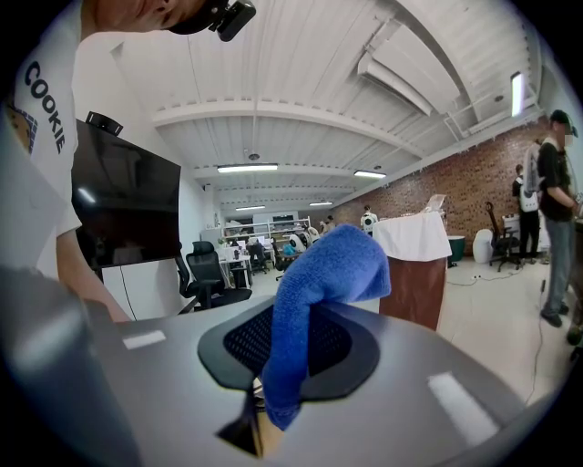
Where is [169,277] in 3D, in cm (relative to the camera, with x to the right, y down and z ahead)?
(-175.9, 67.3, 153.9)

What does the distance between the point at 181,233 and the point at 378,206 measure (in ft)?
17.734

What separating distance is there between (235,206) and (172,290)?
10.635ft

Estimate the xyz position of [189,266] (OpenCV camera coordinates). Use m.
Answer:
(-1.136, 0.398, 1.299)

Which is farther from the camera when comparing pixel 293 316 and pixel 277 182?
pixel 277 182

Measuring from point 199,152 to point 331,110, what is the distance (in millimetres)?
2445

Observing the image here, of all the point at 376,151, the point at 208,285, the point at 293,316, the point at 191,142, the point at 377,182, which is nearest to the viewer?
the point at 293,316

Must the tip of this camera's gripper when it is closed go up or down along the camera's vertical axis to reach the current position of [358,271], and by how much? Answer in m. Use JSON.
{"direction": "up", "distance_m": 0.025}

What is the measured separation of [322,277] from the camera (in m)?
0.083

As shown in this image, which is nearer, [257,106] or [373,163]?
[257,106]

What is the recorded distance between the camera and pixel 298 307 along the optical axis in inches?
3.12

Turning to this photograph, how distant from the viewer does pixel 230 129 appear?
180.9cm

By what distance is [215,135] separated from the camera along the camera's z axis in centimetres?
185.4

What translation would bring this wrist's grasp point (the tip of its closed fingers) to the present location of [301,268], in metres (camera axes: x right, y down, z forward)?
(0.013, -0.029, -0.019)

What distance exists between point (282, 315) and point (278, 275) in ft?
12.998

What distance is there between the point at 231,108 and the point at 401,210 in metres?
4.567

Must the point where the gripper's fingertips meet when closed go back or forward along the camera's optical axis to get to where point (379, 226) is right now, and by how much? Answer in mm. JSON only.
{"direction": "forward", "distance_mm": 632}

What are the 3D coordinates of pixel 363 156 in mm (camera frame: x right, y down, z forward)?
(1765, -1840, 2950)

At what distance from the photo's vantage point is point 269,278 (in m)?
3.584

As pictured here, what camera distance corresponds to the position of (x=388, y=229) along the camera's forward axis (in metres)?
0.672

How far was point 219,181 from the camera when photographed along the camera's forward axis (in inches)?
134.04

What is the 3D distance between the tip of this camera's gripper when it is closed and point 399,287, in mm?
880

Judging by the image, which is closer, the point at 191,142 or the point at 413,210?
the point at 191,142

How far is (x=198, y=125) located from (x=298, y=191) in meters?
3.195

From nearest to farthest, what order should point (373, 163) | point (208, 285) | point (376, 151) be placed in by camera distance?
point (208, 285) → point (376, 151) → point (373, 163)

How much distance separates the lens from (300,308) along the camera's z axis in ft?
0.261

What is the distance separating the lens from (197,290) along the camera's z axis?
153.4 cm
